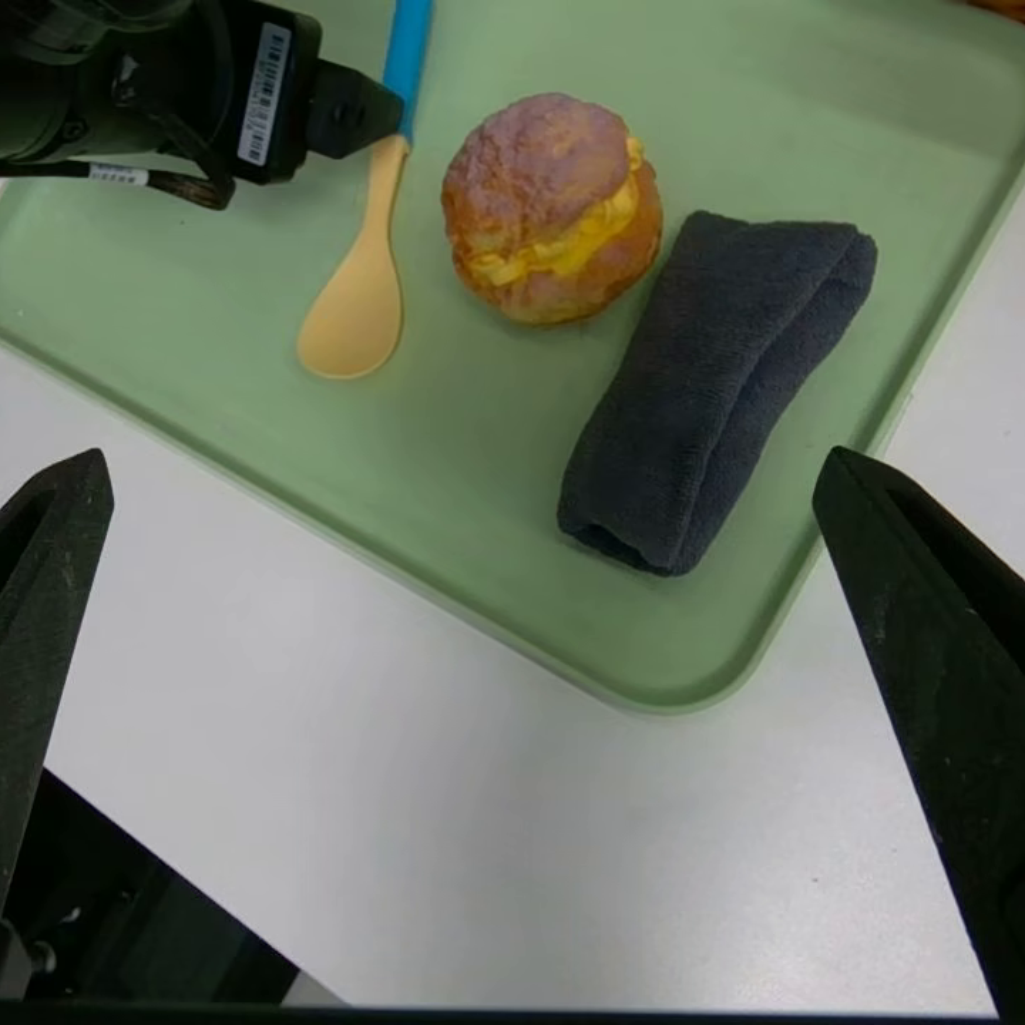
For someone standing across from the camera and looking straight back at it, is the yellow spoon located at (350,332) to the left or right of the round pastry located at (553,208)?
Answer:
right
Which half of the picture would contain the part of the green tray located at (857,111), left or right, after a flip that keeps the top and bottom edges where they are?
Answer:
left
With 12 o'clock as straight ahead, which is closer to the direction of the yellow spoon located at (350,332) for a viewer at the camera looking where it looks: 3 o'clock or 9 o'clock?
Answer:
9 o'clock
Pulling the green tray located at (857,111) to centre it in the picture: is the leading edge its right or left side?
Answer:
left
